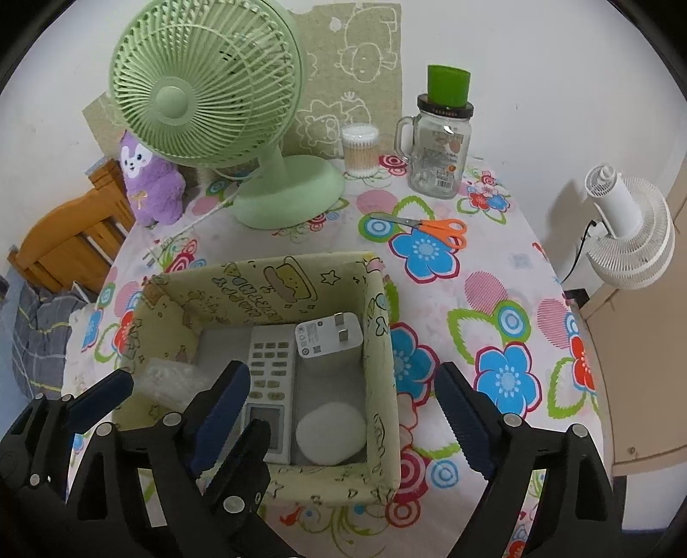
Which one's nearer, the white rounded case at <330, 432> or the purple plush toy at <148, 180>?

white rounded case

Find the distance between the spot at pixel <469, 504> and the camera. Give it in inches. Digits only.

6.0

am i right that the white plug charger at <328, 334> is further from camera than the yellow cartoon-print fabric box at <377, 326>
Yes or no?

Yes

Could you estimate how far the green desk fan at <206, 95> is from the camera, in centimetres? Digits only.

14.7

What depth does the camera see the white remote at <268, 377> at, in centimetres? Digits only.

20.7

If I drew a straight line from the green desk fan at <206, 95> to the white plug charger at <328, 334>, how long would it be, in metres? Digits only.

0.218

